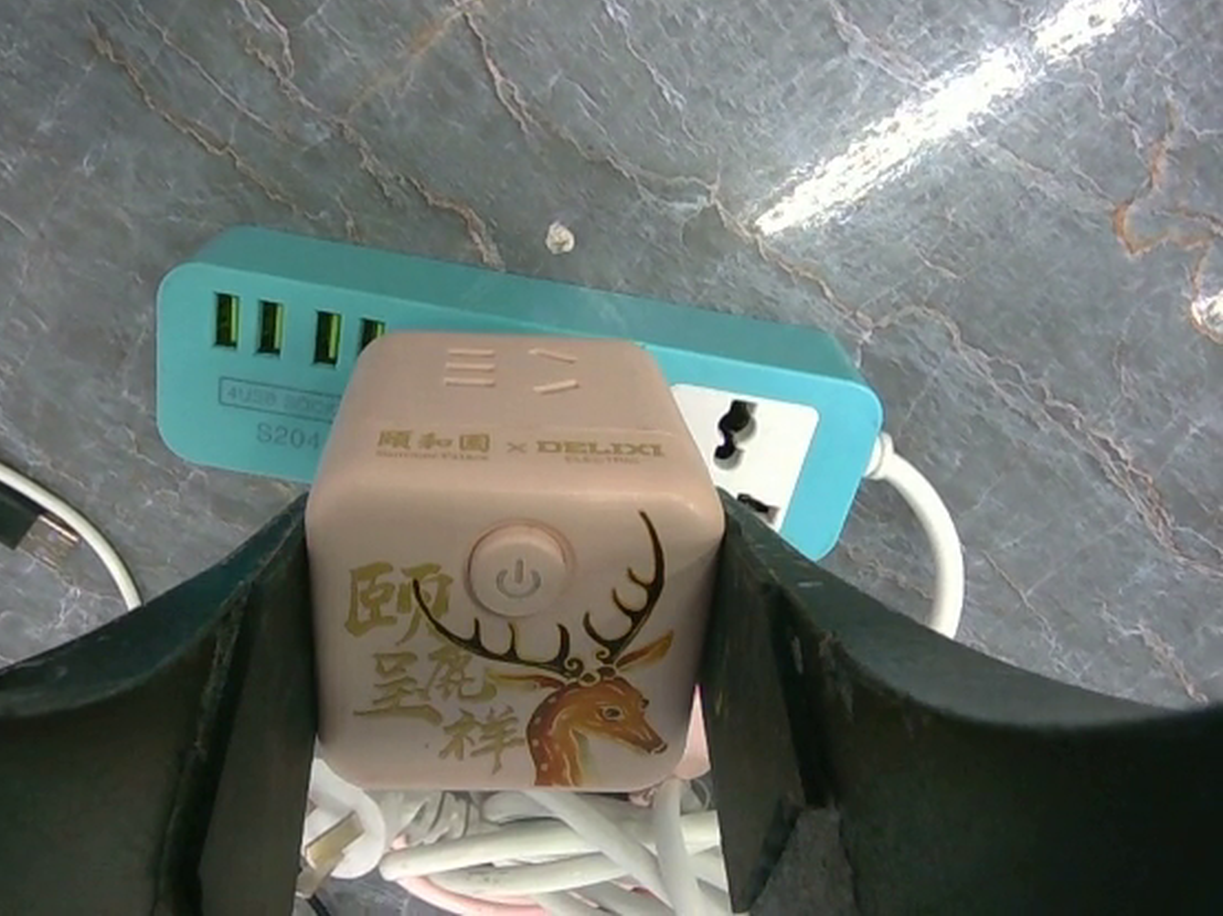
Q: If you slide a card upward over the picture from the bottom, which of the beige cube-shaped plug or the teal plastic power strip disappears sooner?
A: The beige cube-shaped plug.
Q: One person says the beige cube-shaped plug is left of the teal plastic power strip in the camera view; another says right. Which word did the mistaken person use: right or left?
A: Left.
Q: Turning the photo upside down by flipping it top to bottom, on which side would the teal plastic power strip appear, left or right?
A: Left.
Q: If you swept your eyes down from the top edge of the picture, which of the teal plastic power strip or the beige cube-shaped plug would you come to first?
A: The teal plastic power strip.
